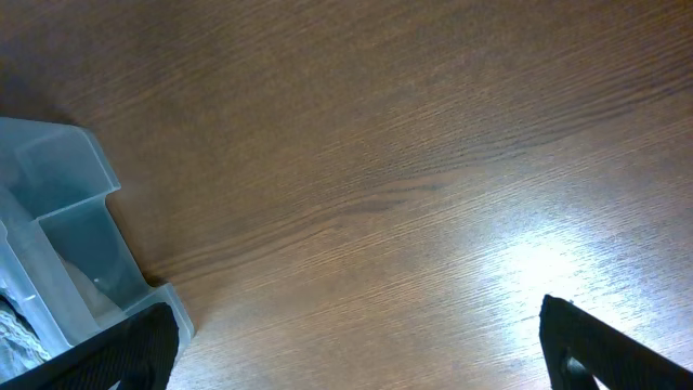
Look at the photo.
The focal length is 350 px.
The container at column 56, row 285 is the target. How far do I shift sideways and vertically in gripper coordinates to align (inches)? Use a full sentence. Aligning the claw with the container at column 56, row 285 in gripper coordinates takes 7.4 in to the left and 3.1 in down.
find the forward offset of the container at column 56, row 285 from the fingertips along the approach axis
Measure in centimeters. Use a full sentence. Along the tool axis, the container at column 56, row 285 sits beyond the tool tip by 10.8 cm.
